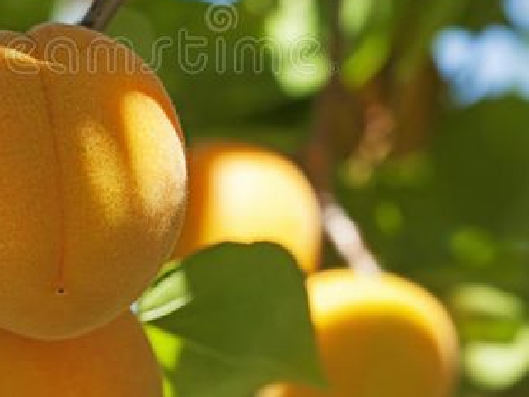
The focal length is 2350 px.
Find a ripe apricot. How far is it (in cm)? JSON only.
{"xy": [40, 177], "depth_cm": 37.3}
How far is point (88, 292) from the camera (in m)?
0.375
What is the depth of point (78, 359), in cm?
40.1
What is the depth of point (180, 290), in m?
0.452
